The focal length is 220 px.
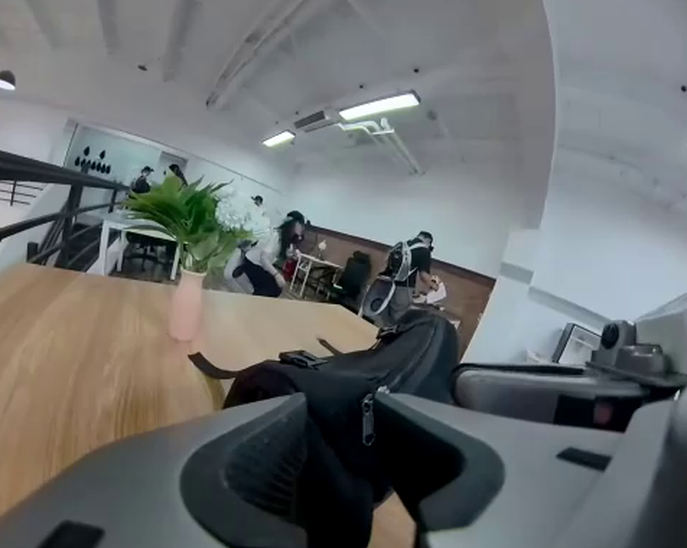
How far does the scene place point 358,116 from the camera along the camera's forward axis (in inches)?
100.72

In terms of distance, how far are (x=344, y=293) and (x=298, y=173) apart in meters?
3.70

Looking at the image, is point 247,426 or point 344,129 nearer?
point 247,426

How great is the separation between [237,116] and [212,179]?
166.4cm

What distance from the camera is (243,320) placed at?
503mm

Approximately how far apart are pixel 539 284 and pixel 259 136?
20.787ft

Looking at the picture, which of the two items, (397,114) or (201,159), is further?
(201,159)

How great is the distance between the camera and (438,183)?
318.3 cm

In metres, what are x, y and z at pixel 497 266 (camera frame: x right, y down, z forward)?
(1.994, -0.129, 2.513)

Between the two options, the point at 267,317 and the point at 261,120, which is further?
the point at 261,120

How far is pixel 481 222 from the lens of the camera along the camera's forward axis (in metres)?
2.71

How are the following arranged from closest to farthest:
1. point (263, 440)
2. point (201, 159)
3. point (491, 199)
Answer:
1. point (263, 440)
2. point (491, 199)
3. point (201, 159)

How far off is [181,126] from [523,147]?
6429mm

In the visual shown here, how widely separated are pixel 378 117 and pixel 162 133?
4.70 meters

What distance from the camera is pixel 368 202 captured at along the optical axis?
398.0 cm

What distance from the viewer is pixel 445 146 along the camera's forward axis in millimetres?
2947

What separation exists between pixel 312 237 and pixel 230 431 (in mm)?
4899

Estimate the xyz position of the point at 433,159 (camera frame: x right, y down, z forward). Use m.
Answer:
(1.473, -1.900, 3.259)

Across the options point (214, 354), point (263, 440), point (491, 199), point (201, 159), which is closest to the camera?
point (263, 440)

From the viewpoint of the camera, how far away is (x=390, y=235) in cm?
359.7

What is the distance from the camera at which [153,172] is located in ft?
12.78

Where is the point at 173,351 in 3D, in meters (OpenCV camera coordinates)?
(-0.279, 0.123, 0.290)

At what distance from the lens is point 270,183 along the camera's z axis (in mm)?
5389
